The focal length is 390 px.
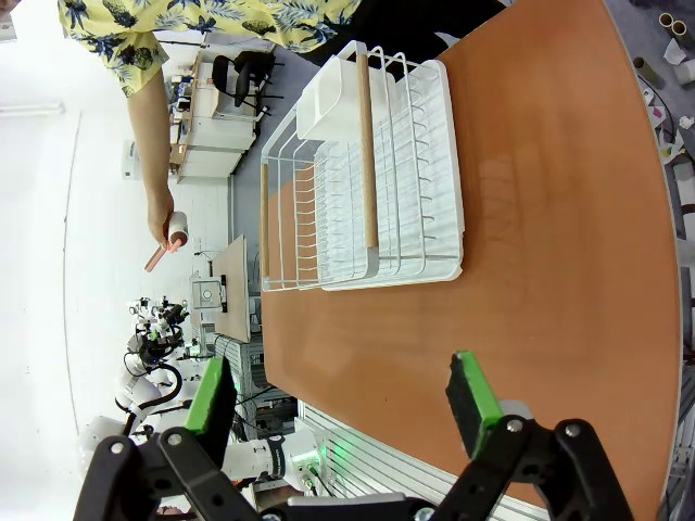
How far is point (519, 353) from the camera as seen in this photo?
40.2cm

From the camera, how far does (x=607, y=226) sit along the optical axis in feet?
1.019

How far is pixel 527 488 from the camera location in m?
0.364

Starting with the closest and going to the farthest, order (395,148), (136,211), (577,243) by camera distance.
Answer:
(577,243), (395,148), (136,211)

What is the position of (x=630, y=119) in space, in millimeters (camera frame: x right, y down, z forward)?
(261, -137, 279)

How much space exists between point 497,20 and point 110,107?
14.221 ft

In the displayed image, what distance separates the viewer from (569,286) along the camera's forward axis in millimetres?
349

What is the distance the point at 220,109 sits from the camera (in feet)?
11.147

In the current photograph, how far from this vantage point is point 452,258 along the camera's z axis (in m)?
0.495

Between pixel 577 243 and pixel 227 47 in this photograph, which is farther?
pixel 227 47

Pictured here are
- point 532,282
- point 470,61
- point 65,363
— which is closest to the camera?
point 532,282

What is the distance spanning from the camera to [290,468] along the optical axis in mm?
994

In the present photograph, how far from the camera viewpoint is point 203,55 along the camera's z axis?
10.680 feet

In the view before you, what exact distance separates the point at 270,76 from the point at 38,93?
261.0 cm

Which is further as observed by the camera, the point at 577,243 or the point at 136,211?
the point at 136,211

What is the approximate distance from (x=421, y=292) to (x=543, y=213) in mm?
229

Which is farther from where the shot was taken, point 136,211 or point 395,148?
point 136,211

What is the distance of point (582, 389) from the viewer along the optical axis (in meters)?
0.326

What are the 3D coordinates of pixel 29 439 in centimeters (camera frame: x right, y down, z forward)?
(-307.8, 165.2, 262.5)

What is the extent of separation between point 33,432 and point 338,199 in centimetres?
394.5

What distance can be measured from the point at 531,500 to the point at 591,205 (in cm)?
32.6

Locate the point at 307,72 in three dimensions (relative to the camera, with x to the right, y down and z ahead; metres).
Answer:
(-0.327, -1.587, 2.905)

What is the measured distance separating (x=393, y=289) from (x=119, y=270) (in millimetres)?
3578
